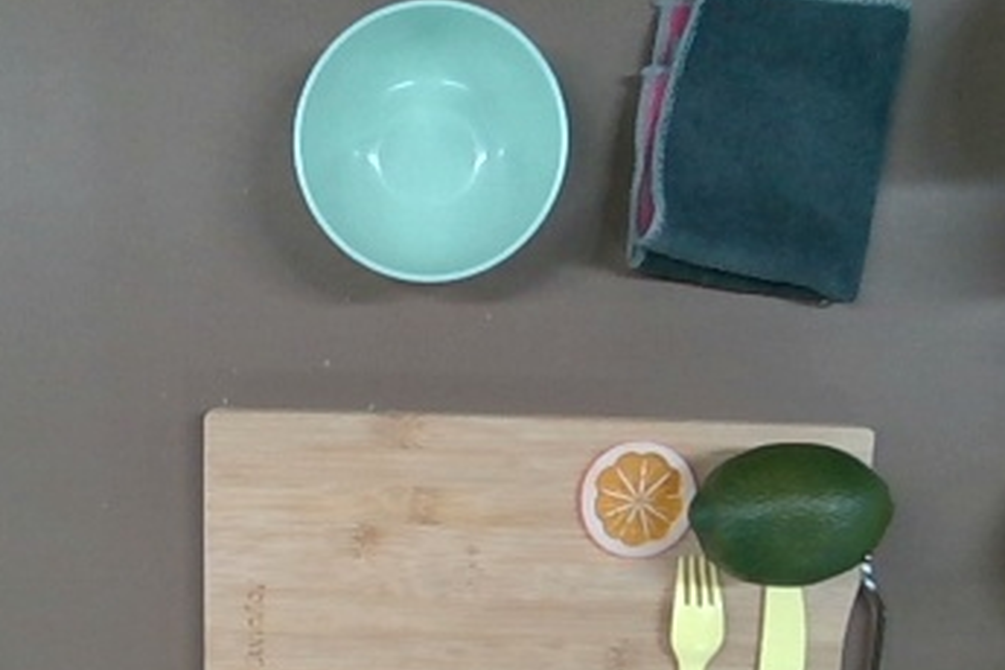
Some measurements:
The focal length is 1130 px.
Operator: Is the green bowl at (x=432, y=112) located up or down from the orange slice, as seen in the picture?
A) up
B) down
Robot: A
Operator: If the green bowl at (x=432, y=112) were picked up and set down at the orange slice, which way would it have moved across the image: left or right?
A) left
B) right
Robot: B
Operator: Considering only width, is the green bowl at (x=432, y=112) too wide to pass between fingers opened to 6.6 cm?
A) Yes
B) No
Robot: A
